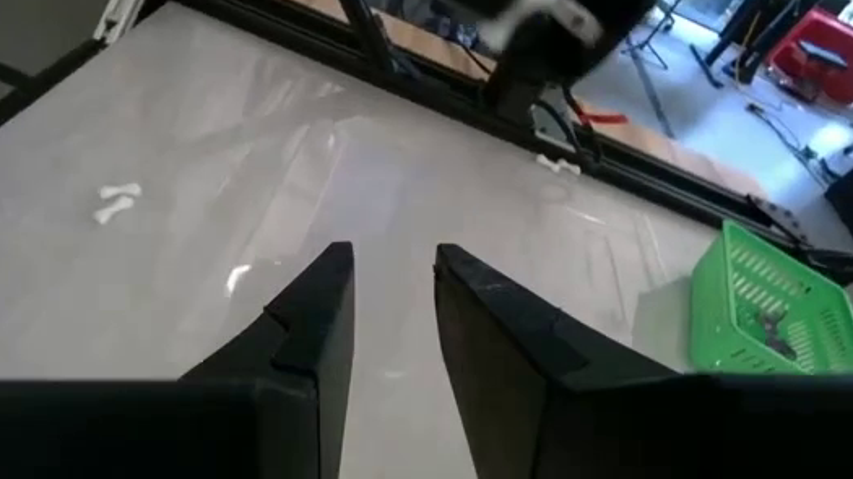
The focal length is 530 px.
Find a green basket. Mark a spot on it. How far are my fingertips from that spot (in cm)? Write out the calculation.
Where the fingertips would meet: at (407, 273), depth ~ 10.9 cm
Green basket: at (774, 307), depth ~ 47.4 cm
Ahead = object depth - fingertip depth = 47.4 - 10.9 = 36.5 cm
Right of the fingertips ~ 36.9 cm
Down from the fingertips ~ 9.5 cm
Distance = sqrt(ahead**2 + right**2 + down**2) = sqrt(36.5**2 + 36.9**2 + 9.5**2) = 52.8 cm
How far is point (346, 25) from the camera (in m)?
0.580
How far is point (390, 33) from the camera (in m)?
0.610
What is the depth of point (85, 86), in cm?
40.2
